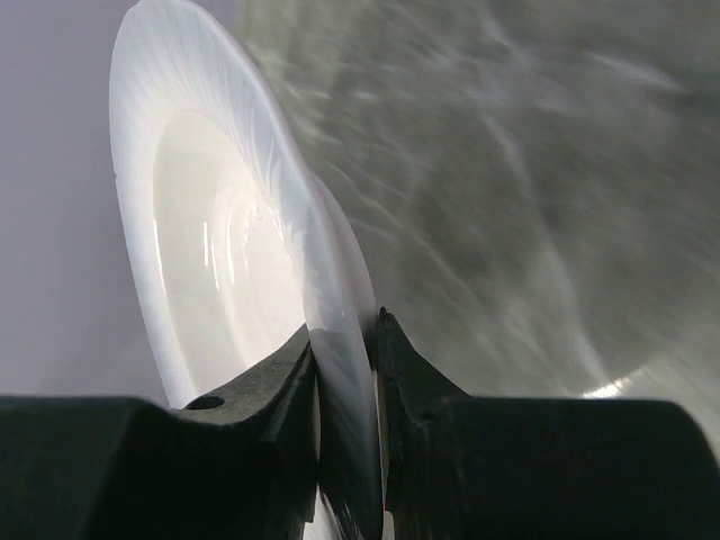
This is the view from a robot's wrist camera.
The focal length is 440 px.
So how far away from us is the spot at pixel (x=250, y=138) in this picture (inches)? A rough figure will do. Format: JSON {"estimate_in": 5}
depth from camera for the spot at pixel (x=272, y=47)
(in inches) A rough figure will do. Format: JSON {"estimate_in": 12}
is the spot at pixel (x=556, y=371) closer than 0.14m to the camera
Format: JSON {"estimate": false}
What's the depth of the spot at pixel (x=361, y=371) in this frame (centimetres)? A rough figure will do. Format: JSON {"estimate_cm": 10}
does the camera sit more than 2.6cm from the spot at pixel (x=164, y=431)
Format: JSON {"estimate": true}
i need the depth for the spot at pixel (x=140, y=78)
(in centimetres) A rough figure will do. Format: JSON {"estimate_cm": 16}
